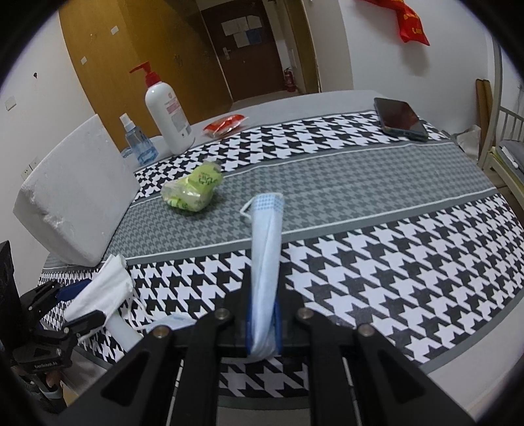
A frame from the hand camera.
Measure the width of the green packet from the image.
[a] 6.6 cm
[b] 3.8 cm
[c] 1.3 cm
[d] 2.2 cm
[b]
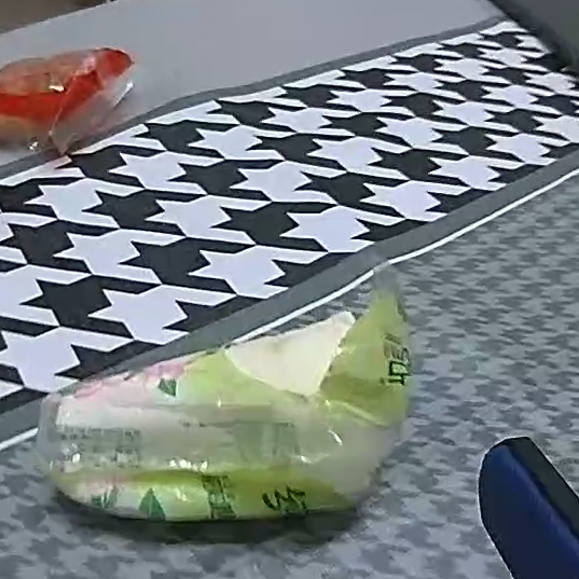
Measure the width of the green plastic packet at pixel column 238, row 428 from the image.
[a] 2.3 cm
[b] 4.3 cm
[b]
